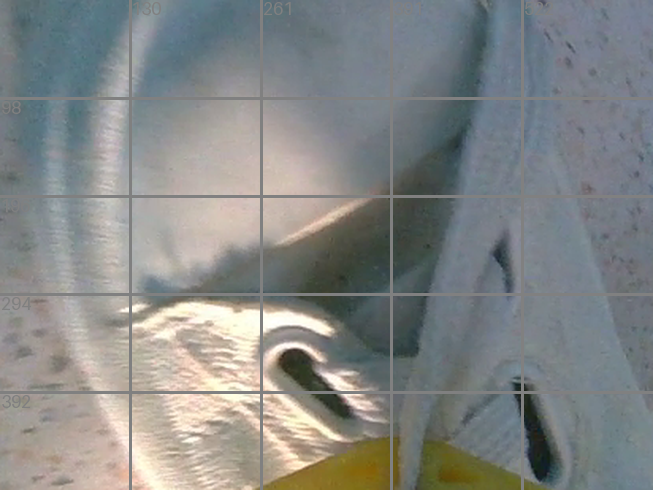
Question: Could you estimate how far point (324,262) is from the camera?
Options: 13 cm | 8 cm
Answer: 13 cm

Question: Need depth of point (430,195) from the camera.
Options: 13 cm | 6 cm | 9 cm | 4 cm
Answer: 13 cm

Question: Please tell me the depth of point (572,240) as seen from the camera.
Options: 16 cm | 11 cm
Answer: 16 cm

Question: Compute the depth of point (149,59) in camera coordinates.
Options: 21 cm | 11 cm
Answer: 11 cm

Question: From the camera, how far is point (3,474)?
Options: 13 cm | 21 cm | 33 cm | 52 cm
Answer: 13 cm

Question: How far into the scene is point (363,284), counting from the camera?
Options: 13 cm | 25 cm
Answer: 13 cm

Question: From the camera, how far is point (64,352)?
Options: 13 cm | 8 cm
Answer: 13 cm

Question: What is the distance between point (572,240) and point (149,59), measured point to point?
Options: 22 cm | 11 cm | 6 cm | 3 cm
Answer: 11 cm

